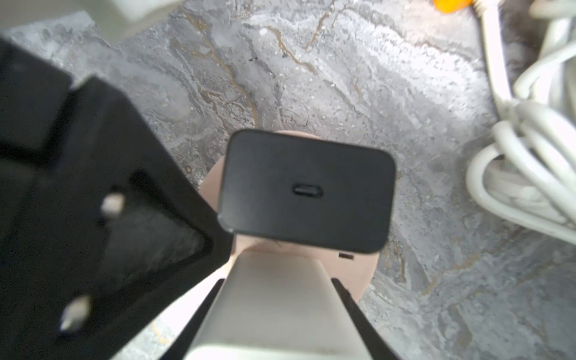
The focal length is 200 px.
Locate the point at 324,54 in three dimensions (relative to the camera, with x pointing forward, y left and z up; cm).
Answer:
(14.1, -3.1, 8.1)

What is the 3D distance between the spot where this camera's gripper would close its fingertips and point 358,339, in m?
0.046

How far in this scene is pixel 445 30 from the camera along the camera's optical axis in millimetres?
145

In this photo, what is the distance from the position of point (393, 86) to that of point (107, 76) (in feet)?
0.641

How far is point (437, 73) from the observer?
0.144 m

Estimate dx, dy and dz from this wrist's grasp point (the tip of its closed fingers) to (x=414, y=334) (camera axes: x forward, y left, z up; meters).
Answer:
(0.040, -0.089, -0.047)

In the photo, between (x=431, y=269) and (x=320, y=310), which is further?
(x=431, y=269)

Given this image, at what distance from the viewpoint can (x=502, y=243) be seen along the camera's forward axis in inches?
5.50

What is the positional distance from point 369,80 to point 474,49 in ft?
0.267

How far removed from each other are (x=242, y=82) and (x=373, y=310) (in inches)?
6.63

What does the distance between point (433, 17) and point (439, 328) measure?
203 millimetres

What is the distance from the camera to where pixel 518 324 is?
0.451 ft

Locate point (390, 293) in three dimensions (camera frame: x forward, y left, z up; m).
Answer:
(0.136, -0.074, -0.073)

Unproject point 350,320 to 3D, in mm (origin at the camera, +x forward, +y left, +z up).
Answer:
(62, -21, -41)

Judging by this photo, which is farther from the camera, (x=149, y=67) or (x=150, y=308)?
(x=149, y=67)

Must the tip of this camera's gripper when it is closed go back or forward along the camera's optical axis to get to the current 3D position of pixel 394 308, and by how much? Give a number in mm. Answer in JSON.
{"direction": "forward", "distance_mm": 40}

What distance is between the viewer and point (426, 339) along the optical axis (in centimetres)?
13.5

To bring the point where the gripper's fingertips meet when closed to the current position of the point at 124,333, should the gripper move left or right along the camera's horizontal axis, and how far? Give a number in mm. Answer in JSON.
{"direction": "left", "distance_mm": 41}

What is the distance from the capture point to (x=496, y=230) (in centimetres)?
14.0

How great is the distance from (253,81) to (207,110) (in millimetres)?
36

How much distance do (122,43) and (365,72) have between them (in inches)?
6.59

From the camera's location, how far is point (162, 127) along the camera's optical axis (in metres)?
0.135

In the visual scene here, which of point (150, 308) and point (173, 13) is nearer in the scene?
point (150, 308)

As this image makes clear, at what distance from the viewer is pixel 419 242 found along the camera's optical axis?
138 mm

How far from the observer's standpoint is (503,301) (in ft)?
0.453
